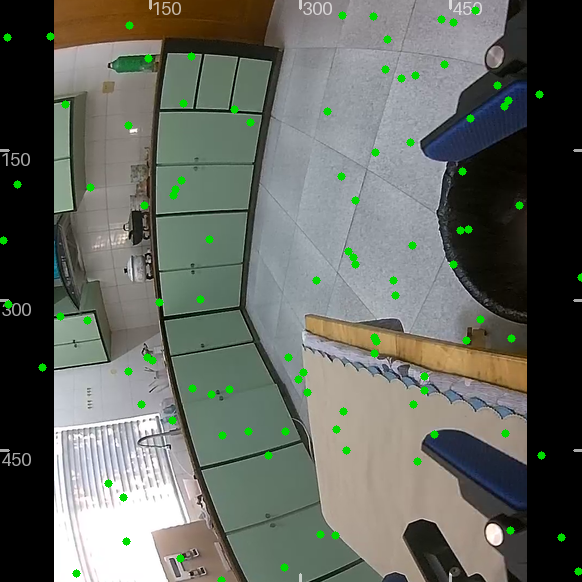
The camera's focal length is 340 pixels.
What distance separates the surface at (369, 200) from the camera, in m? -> 1.20 m
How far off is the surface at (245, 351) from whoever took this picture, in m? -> 2.52 m
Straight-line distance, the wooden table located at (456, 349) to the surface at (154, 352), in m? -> 3.06 m
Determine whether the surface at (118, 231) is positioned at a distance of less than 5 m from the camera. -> yes
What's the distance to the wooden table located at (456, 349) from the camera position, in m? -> 0.34 m
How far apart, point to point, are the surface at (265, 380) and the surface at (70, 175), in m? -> 1.98 m
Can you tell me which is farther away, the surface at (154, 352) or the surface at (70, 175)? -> the surface at (154, 352)
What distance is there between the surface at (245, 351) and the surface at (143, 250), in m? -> 1.21 m
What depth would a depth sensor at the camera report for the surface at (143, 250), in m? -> 2.62 m
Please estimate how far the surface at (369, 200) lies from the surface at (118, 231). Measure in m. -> 2.23 m
